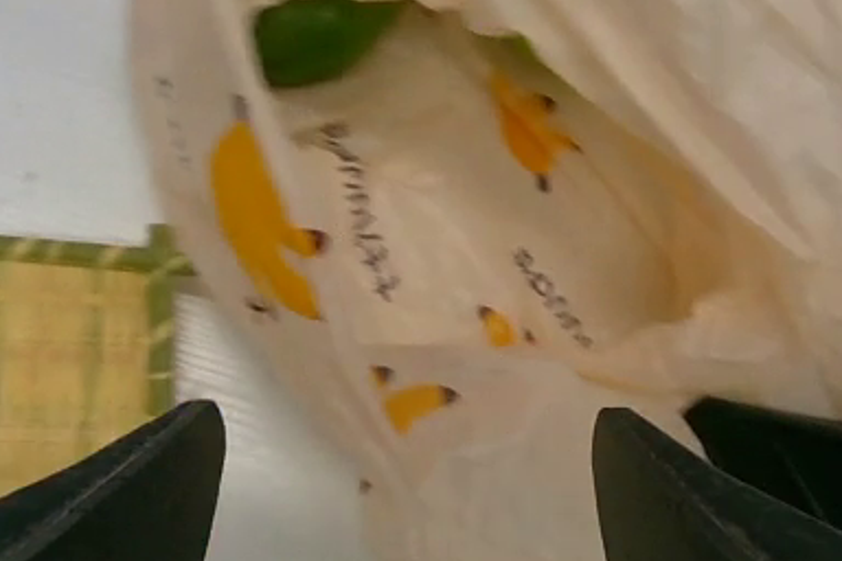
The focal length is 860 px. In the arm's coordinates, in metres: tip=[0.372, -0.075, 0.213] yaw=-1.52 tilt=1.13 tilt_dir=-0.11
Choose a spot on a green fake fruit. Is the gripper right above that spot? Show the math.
Green fake fruit: at (323, 29)
Going straight down, the gripper lands at: (265, 472)
Gap right in the image ≈ 0.006 m
Gap up in the image ≈ 0.157 m
Image right, in the arm's axes = (cos(yaw), sin(yaw)) = (cos(-1.52), sin(-1.52)) = (0.051, -0.999)
Image up, in the arm's axes = (-sin(yaw), cos(yaw)) = (0.999, 0.051)
Move = gap right × image right + gap up × image up = 0.006 × (0.051, -0.999) + 0.157 × (0.999, 0.051) = (0.157, 0.002) m
Goal = tip + move = (0.372, -0.075) + (0.157, 0.002) = (0.529, -0.073) m
Length of the move = √(0.157² + 0.002²) = 0.157 m
Lined up (within 0.02 m)? 0.157 ≥ 0.02, so no
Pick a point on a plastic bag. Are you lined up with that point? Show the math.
Plastic bag: at (667, 71)
Going straight down, the gripper lands at: (265, 472)
Gap right in the image ≈ 0.082 m
Gap up in the image ≈ 0.101 m
Image right, in the arm's axes = (cos(yaw), sin(yaw)) = (cos(-1.52), sin(-1.52)) = (0.051, -0.999)
Image up, in the arm's axes = (-sin(yaw), cos(yaw)) = (0.999, 0.051)
Move = gap right × image right + gap up × image up = 0.082 × (0.051, -0.999) + 0.101 × (0.999, 0.051) = (0.105, -0.077) m
Goal = tip + move = (0.372, -0.075) + (0.105, -0.077) = (0.477, -0.152) m
Length of the move = √(0.105² + (-0.077)²) = 0.130 m
Lined up (within 0.02 m)? 0.130 ≥ 0.02, so no
